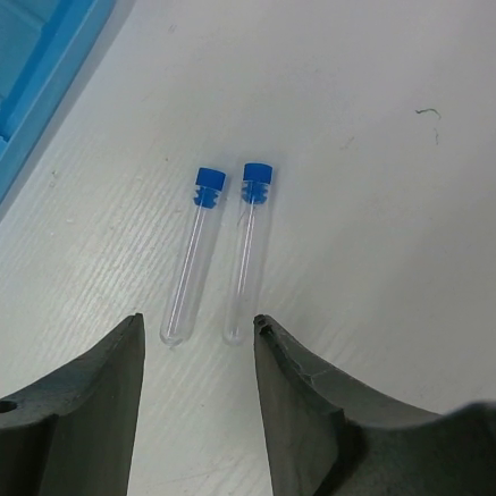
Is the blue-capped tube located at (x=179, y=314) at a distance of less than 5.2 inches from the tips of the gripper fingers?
Yes.
